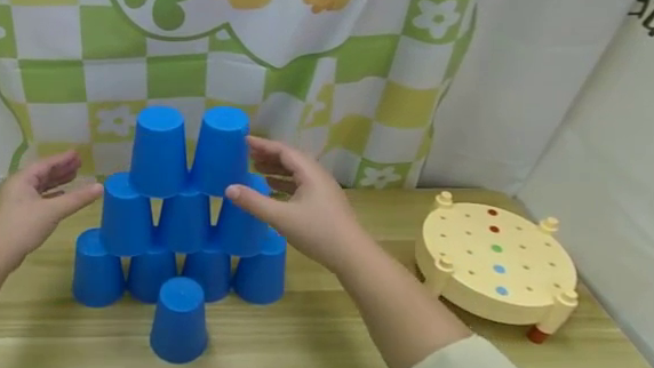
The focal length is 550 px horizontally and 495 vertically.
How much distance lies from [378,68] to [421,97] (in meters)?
0.068

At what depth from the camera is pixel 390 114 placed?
75.2 centimetres

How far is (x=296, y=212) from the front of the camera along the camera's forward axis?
0.445 m

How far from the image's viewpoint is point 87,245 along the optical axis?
563 mm

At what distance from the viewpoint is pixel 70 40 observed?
21.81 inches

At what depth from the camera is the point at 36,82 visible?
57.9cm

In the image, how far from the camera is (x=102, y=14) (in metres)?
0.543

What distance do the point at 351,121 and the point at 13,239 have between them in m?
0.475

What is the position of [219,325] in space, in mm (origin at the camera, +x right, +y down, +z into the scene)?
(-118, 172, 630)

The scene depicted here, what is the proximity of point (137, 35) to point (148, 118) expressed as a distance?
0.143 meters

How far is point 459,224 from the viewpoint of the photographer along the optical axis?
28.67 inches

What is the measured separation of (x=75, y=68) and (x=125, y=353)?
0.347m

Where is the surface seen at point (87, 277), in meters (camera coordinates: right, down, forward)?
(-0.253, 0.116, 0.578)

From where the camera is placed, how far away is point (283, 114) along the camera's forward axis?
69.0 cm

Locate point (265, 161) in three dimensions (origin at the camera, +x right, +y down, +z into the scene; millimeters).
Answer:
(-53, -21, 495)

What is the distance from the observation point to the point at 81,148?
26.32 inches

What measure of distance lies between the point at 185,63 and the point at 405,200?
43.1cm
